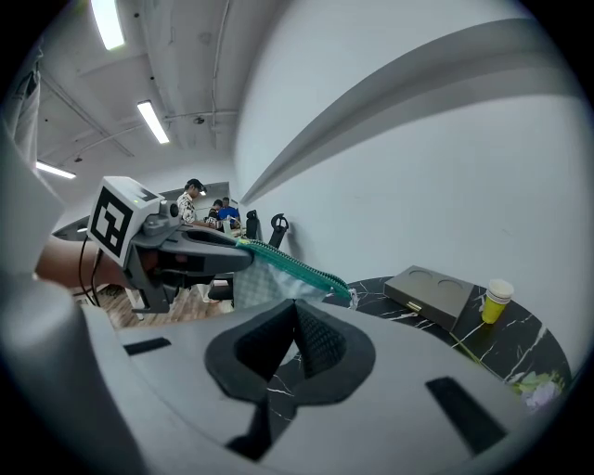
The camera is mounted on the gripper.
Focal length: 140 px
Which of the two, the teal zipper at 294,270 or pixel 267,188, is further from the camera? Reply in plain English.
Of the two, the teal zipper at 294,270 and pixel 267,188, the farther is pixel 267,188.

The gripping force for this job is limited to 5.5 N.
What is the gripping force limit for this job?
5.5 N

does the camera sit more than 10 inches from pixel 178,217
No

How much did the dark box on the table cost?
Can't tell from the photo

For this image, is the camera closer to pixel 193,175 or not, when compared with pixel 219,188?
Yes

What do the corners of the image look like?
Black, from a fisheye-style view

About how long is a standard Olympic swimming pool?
50 metres

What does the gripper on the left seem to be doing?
Holding up a zippered pouch

